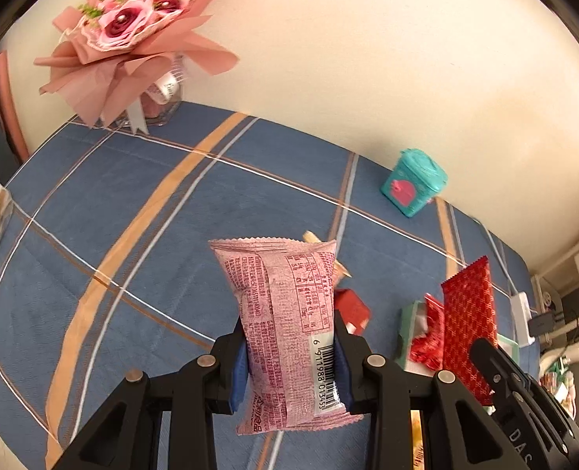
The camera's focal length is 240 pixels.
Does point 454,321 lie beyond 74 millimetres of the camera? Yes
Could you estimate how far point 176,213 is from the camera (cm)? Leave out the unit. 27.1
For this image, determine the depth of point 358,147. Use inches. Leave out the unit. 16.8
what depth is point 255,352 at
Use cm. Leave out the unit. 8.7
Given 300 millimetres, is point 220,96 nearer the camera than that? No
